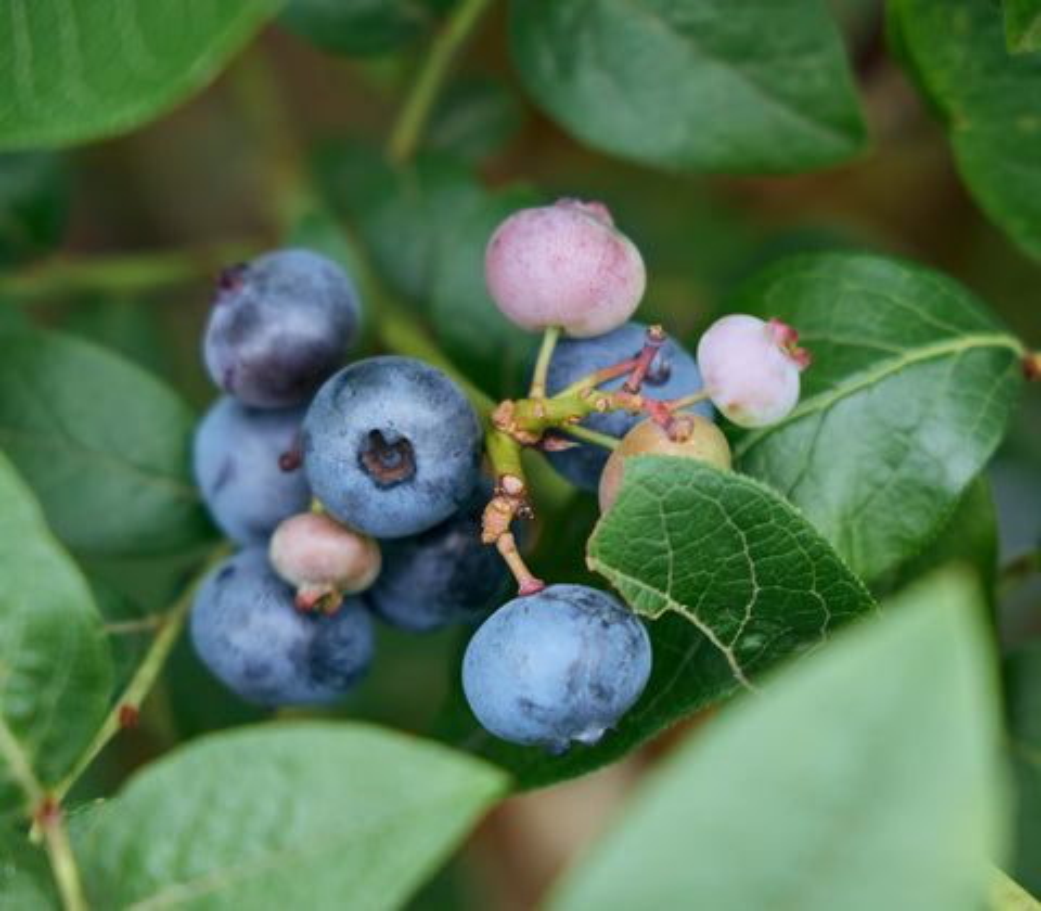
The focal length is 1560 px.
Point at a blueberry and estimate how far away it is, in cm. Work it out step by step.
Pixel: (556, 666)
Edges: (467, 699), (647, 636)
Size in pixels = √((647 − 467)² + (699 − 636)²) = 191 px
Real size ≈ 1.4 cm
Depth = focal length × real size ÷ size in pixels = 1560 × 1.4 ÷ 191 = 11.4 cm
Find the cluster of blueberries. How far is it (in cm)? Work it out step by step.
Pixel: (421, 478)
Edges: (200, 586), (786, 326)
Size in pixels = √((786 − 200)² + (586 − 326)²) = 641 px
Real size ≈ 5.3 cm
Depth = focal length × real size ÷ size in pixels = 1560 × 5.3 ÷ 641 = 12.9 cm
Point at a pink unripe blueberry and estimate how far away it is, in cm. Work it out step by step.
Pixel: (564, 270)
Edges: (486, 252), (645, 285)
Size in pixels = √((645 − 486)² + (285 − 252)²) = 162 px
Real size ≈ 1.3 cm
Depth = focal length × real size ÷ size in pixels = 1560 × 1.3 ÷ 162 = 12.5 cm
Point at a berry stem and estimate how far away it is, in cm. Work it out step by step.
Pixel: (144, 673)
Edges: (59, 801), (226, 543)
Size in pixels = √((226 − 59)² + (801 − 543)²) = 307 px
Real size ≈ 2.9 cm
Depth = focal length × real size ÷ size in pixels = 1560 × 2.9 ÷ 307 = 14.7 cm
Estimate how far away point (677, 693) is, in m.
0.129
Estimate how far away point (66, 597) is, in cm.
11.8
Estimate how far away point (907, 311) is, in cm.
14.3
